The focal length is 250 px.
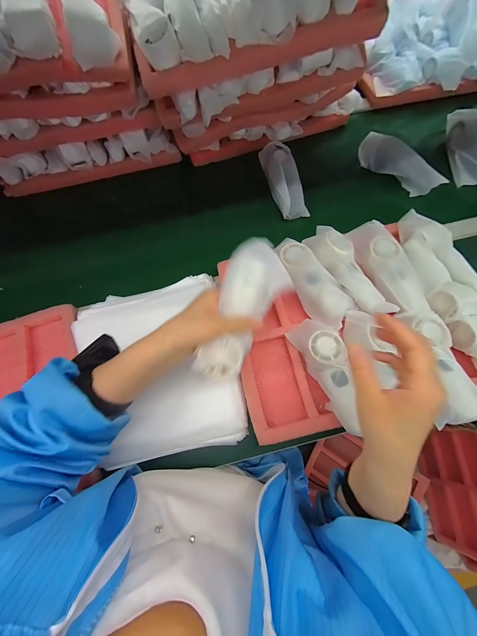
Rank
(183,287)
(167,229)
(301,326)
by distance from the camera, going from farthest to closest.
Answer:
1. (167,229)
2. (183,287)
3. (301,326)

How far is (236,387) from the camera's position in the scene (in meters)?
0.406

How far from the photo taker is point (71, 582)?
169mm

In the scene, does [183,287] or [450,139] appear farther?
[450,139]

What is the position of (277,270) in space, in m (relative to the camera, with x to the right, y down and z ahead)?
(0.050, -0.060, 0.313)

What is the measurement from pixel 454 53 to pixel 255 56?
23.12 inches

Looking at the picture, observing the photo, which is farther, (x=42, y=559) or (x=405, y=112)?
(x=405, y=112)

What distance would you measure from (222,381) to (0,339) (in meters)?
0.416

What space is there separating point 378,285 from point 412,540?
348 mm

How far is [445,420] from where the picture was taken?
14.08 inches

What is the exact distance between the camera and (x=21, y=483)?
0.785 feet

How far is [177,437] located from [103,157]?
659 millimetres

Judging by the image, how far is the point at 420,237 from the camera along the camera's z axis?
0.441m

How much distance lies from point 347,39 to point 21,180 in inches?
29.95

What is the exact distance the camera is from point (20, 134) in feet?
1.740

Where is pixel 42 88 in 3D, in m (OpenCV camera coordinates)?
(-0.381, -0.445, 0.480)

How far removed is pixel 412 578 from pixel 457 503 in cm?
80.2

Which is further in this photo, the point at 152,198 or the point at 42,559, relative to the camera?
the point at 152,198

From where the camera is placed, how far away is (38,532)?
190 mm

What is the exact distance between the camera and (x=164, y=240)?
761 millimetres

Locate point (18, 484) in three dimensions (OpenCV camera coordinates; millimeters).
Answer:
(-212, 160, 237)

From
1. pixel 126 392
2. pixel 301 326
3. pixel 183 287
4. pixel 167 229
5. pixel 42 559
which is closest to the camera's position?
pixel 42 559

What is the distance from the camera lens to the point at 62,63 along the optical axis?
42.3cm
